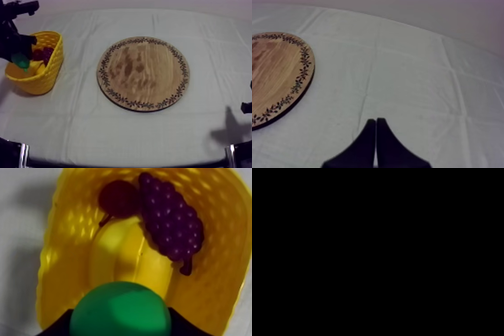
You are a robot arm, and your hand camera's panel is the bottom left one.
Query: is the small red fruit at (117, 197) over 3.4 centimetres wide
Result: yes
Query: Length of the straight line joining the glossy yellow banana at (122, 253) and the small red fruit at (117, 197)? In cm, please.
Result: 7.1
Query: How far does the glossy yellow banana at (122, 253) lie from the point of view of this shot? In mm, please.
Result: 234
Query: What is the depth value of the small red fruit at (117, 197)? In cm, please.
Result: 21.4
